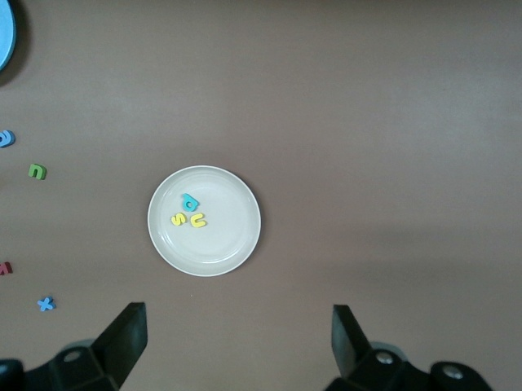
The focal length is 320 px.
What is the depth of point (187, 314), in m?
0.60
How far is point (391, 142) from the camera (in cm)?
55.1
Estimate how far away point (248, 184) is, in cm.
56.5
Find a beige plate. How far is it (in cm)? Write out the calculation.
Location: (229, 236)
Opposite edges: (148, 221), (260, 221)
Apparent size = 260 − 148 = 112 px
Real size ≈ 19.9 cm
Distance from the camera = focal length × real size ÷ apparent size = 320 × 19.9 ÷ 112 = 56.9 cm
